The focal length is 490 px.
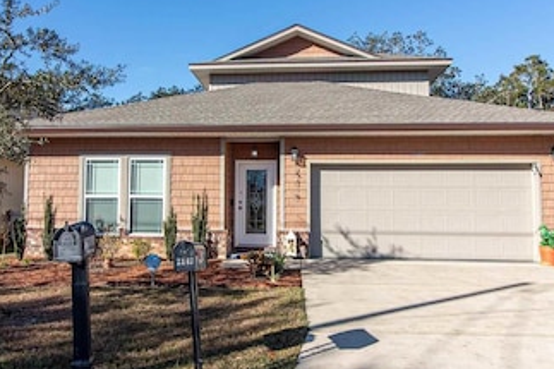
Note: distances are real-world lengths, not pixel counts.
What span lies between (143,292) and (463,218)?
7.03 m

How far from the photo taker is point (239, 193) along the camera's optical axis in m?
11.5

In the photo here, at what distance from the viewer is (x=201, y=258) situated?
3874mm

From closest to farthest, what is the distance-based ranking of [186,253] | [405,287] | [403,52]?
[186,253], [405,287], [403,52]

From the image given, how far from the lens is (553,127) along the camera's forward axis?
10.1 meters

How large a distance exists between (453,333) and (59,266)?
7289 millimetres

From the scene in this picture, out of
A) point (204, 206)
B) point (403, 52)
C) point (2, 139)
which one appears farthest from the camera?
point (403, 52)

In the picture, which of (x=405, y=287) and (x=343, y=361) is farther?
(x=405, y=287)

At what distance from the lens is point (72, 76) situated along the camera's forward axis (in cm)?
632

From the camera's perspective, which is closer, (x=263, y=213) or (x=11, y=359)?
(x=11, y=359)

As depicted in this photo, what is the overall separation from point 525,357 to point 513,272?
5155mm

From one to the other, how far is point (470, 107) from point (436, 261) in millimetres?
3781

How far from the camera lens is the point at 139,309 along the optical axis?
241 inches

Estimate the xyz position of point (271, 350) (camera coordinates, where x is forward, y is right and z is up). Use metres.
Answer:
(4.62, -0.06, -1.57)

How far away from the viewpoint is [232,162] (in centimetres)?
1140

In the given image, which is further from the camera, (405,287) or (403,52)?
(403,52)

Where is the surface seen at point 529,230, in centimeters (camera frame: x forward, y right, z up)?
(1063, 534, -99)

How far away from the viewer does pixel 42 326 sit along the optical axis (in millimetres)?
5302

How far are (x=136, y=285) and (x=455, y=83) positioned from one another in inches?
1308

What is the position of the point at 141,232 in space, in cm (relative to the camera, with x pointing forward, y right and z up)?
(1089, -308, -108)

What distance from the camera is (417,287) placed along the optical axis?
771 cm

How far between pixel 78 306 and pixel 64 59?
12.8 feet

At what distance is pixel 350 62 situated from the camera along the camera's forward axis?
14.9 metres
